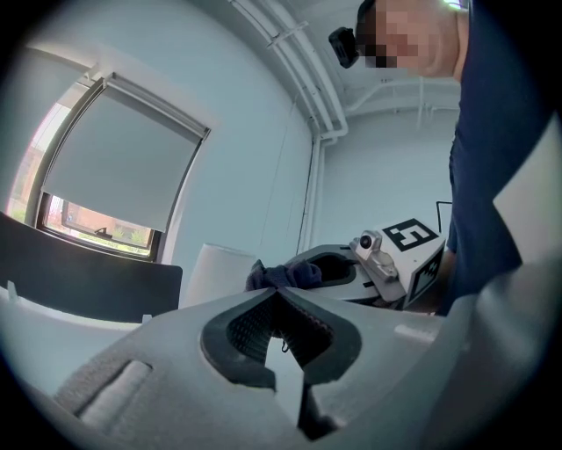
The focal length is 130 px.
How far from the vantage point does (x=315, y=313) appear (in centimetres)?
6.2

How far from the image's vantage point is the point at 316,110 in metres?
1.31

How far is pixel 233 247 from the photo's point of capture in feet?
2.45

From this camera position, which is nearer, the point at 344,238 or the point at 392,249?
the point at 392,249

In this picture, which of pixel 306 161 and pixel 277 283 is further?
pixel 306 161

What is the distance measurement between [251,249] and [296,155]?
104.4cm

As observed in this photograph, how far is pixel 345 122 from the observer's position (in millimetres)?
1325

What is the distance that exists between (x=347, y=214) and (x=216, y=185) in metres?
1.29

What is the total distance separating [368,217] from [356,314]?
1.48 metres

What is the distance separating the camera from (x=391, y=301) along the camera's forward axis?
96 mm

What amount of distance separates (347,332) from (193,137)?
1012 mm

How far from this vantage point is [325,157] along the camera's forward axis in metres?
1.69

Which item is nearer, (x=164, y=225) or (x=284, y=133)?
(x=164, y=225)

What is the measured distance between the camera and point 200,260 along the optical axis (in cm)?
22.0

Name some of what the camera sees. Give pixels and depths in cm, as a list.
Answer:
- cloth (286,275): 10.9 cm

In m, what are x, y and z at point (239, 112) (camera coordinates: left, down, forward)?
(0.297, -0.798, 0.759)

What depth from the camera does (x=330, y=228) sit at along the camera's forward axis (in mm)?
1421

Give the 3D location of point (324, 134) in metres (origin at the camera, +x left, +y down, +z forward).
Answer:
(-0.583, -1.191, 1.538)
